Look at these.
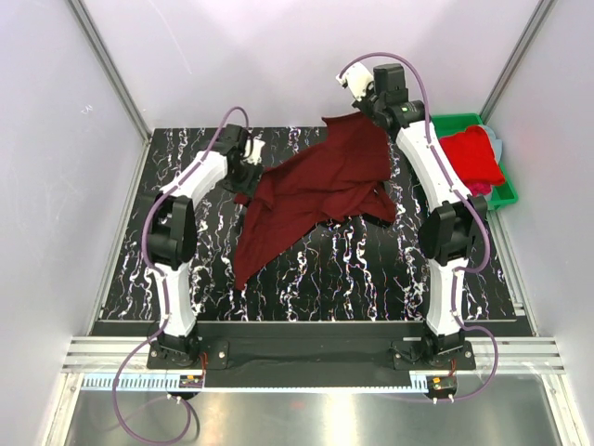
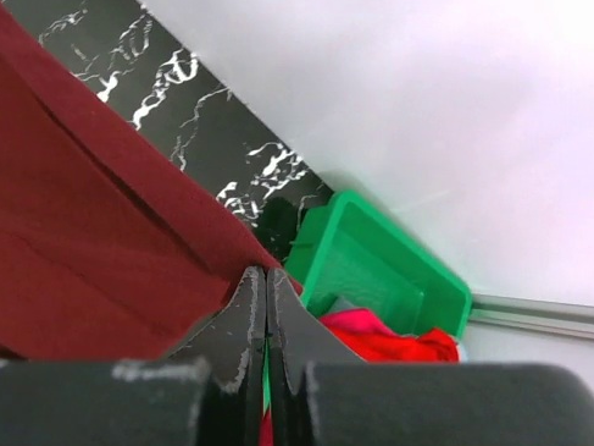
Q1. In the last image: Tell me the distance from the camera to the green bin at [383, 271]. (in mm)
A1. That's 579 millimeters.

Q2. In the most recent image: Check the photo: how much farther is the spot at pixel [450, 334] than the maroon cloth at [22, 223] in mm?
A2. 279 millimeters.

